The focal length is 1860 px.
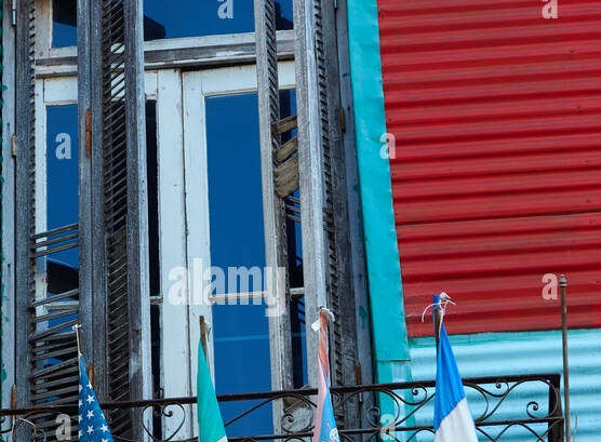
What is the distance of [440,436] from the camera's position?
27.0ft

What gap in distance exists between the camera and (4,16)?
10622 millimetres

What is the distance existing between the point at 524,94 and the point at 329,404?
8.64 ft

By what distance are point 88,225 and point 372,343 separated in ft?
5.25

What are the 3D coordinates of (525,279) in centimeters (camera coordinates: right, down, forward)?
(117, 31, 973)

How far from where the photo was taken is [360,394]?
9.26 meters

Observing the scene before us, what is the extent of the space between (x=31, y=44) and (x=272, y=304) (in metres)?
2.42

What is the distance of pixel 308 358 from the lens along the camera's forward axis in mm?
9538

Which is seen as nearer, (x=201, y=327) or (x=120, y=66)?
(x=201, y=327)

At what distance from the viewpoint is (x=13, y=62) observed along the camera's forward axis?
10.5 m

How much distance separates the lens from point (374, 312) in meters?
9.57

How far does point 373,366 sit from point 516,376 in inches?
43.9

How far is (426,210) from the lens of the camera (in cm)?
989

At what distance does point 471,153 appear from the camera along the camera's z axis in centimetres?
1001

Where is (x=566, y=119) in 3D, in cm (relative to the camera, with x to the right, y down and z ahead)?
(143, -54, 1007)

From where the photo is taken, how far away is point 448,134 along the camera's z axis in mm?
10049

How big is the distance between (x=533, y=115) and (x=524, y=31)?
1.66 ft

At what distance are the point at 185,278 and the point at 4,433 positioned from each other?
49.8 inches

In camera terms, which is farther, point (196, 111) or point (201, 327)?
point (196, 111)

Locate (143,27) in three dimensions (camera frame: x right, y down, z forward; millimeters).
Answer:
(-837, -1027, 9926)
